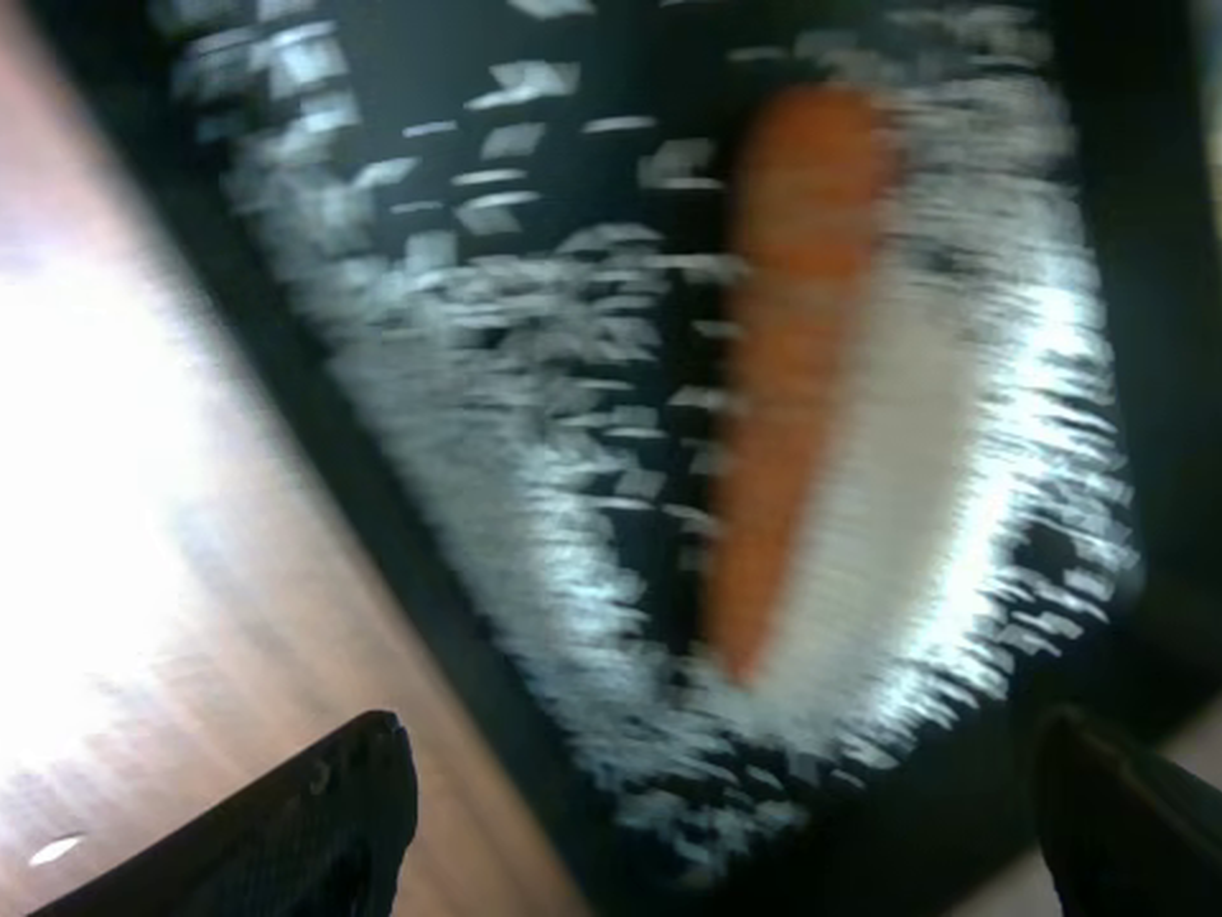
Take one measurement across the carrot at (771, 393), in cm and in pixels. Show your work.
True span ≈ 12.6 cm
Edges: (720, 659), (831, 86)
Span in the image = √((831 − 720)² + (659 − 86)²) = 584 px
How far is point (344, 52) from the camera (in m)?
0.139
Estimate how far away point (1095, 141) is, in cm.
20.0
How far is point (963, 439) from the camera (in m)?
0.211
